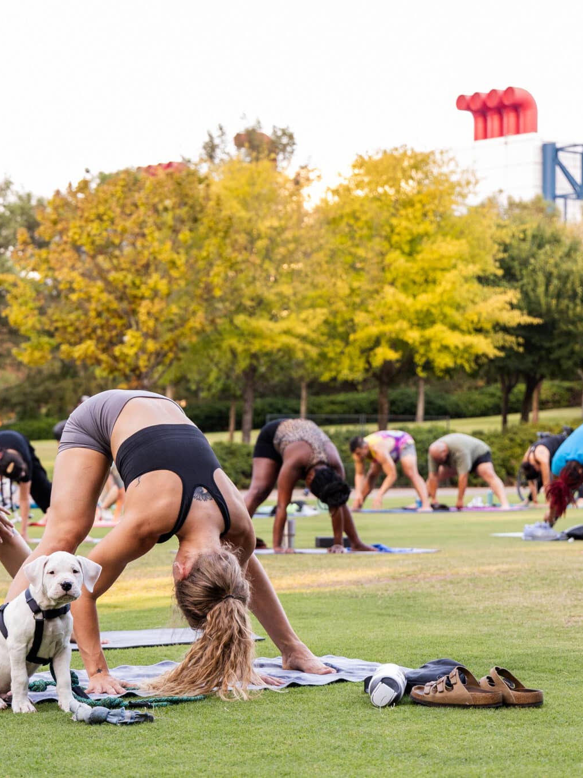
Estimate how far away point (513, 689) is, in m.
6.145
